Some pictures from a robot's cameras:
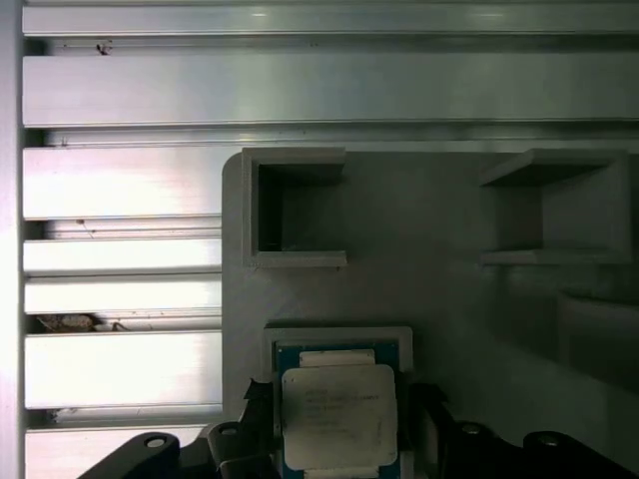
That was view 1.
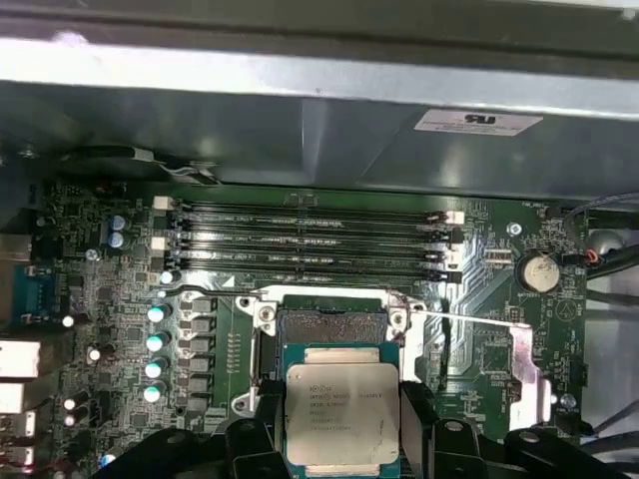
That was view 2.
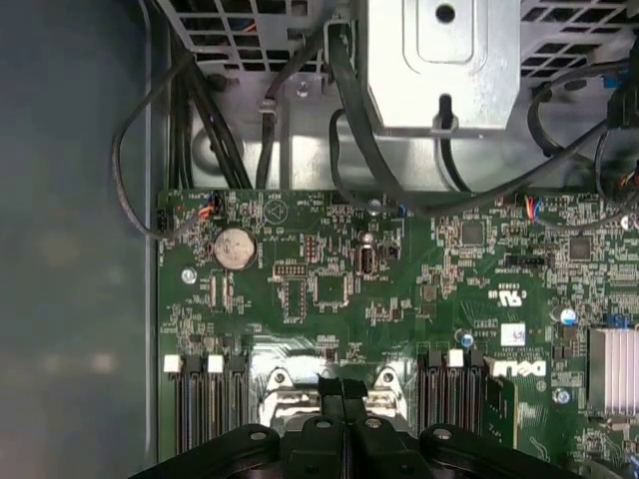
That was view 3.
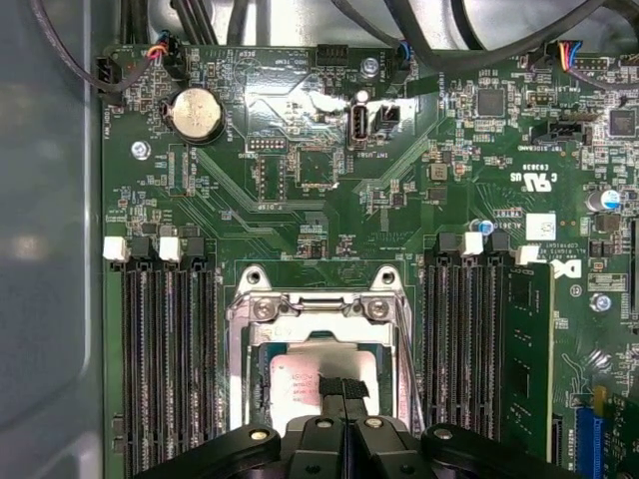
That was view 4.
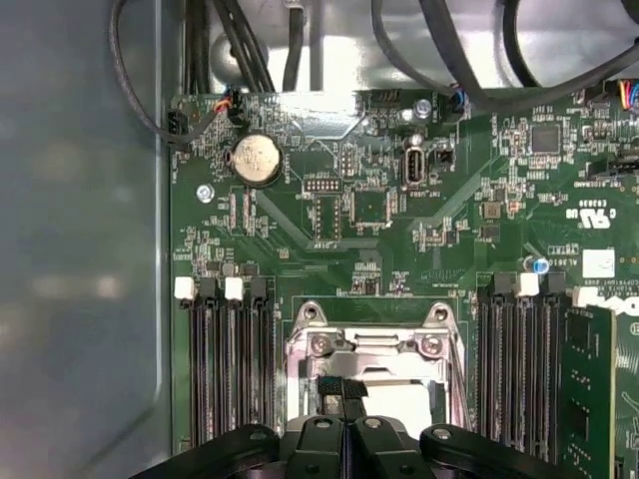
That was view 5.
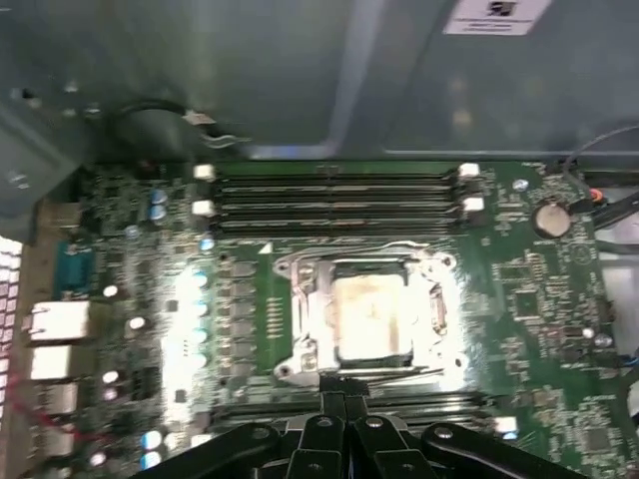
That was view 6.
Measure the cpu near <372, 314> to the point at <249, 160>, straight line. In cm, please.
11.4
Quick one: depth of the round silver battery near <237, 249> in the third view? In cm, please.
19.9
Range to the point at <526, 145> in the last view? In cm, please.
23.3
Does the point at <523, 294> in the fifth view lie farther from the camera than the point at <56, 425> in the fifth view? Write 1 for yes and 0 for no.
1
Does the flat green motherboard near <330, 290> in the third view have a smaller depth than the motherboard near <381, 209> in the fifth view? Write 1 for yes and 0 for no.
0
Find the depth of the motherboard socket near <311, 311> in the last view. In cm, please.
21.3
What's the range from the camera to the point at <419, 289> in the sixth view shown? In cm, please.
22.0
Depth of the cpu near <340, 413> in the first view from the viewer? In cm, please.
14.7
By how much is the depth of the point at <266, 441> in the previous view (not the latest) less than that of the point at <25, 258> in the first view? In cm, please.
6.4
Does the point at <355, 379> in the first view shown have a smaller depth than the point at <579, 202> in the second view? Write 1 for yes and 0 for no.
1
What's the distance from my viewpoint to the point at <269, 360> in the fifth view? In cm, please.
17.5
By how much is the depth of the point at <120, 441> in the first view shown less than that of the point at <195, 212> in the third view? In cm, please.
4.0
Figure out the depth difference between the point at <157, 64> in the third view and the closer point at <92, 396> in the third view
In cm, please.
5.1
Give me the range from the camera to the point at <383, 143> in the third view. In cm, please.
22.0
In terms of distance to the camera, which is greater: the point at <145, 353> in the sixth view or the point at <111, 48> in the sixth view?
point at <145, 353> in the sixth view
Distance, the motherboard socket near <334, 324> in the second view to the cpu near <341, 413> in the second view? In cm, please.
6.6
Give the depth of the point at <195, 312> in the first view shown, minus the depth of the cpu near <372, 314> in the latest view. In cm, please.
-4.5
